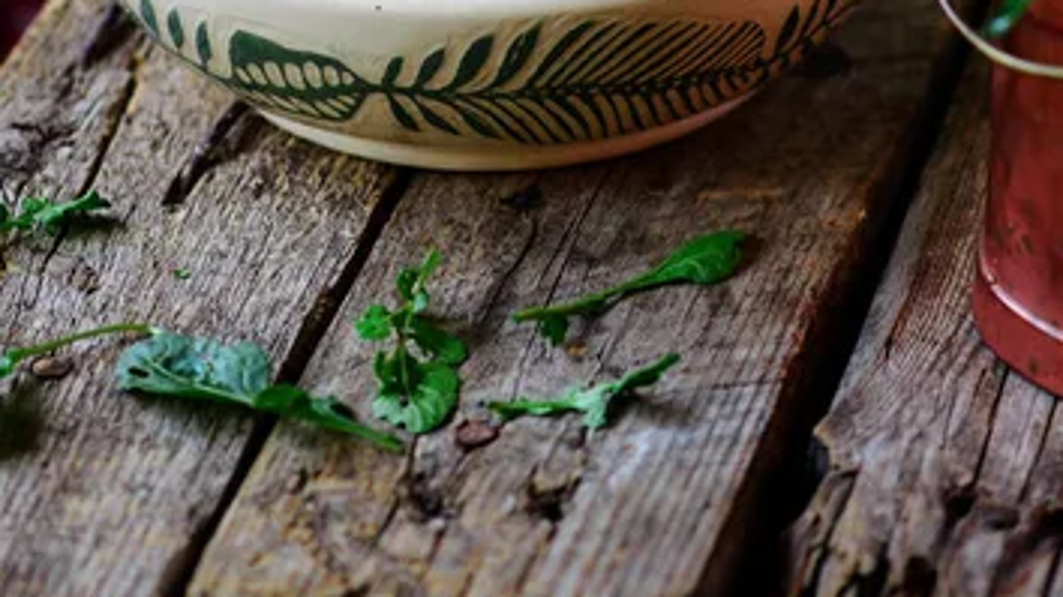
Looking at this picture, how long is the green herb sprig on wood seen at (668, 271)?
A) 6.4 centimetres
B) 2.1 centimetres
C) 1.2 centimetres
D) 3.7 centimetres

A) 6.4 centimetres

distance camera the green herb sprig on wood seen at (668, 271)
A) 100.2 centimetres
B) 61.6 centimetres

A) 100.2 centimetres

